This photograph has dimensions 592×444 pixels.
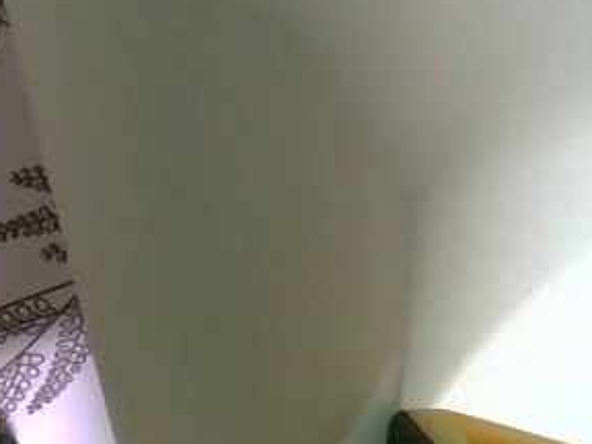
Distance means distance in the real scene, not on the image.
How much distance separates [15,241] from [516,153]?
5.8cm

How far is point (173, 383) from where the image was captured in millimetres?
92

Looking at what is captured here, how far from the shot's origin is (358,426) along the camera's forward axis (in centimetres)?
10.8

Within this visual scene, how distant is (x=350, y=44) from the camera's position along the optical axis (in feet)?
0.261

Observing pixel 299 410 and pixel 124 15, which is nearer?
pixel 124 15

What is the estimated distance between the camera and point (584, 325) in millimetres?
123

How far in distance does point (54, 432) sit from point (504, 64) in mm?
65

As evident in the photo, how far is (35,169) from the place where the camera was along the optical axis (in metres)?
0.073

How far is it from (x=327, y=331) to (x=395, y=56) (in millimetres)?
33

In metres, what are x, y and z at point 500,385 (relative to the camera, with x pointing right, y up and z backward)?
(0.028, -0.023, -0.120)

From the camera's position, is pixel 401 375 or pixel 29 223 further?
pixel 401 375

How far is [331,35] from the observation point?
0.256 ft

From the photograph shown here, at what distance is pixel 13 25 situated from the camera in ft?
0.214

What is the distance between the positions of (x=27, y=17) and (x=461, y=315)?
6.7 cm

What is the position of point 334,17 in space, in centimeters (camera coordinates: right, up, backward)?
(0.4, 2.0, -7.7)

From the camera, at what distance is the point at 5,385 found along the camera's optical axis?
8.4cm

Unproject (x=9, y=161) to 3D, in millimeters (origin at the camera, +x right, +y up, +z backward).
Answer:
(-27, 6, -71)

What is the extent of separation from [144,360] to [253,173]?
0.99 inches

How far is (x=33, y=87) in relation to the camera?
0.069 meters

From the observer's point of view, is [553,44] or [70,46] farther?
[553,44]

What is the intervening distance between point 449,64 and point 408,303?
0.030 meters
